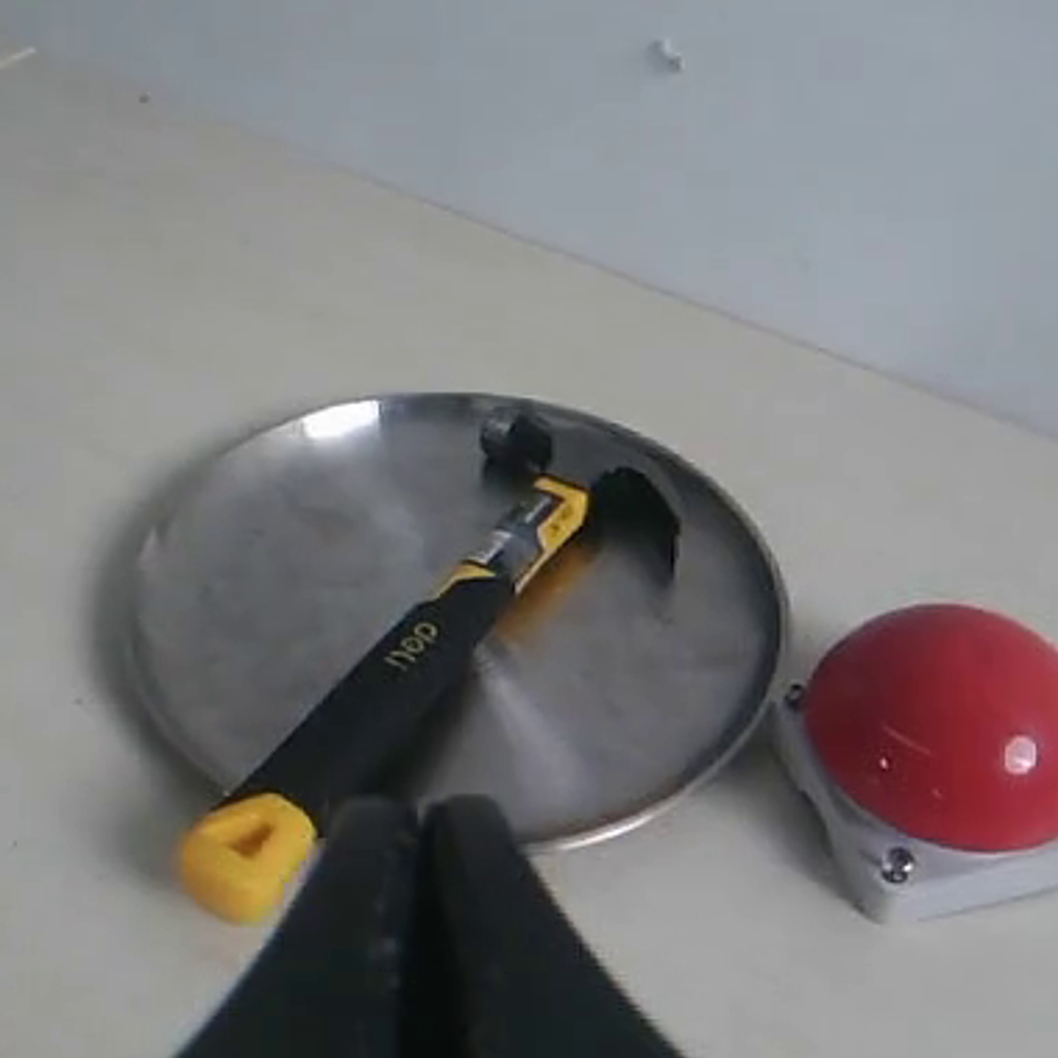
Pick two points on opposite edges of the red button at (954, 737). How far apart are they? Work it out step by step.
Actual size ≈ 7.8 cm
Edge pixels: (954, 605), (954, 847)
Size in pixels = 847 - 605 = 242 px
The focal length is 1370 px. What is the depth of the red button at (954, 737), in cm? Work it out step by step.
Distance = focal length × actual size / size in pixels = 1370 × 7.8 / 242 = 44.2 cm
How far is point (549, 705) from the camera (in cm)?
51.4
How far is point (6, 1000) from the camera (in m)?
0.43
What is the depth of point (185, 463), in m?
0.63
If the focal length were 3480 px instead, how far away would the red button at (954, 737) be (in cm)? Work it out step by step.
Distance = focal length × actual size / size in pixels = 3480 × 7.8 / 242 = 112.2 cm
